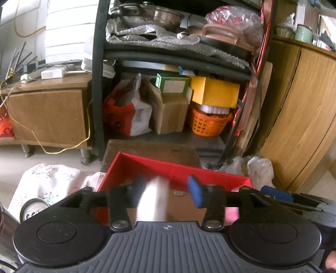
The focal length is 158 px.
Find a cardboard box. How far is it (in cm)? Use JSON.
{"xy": [170, 113], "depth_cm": 65.8}
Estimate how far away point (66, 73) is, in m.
0.486
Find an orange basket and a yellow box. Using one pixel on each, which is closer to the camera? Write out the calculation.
Orange basket: at (208, 124), depth ≈ 72.3 cm
Yellow box: at (216, 90), depth ≈ 58.4 cm
Compare the depths: 58.4 < 72.3
Closer: yellow box
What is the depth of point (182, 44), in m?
0.389
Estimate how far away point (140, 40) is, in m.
0.389
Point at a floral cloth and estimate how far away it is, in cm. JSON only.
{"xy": [48, 181], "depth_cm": 27.2}
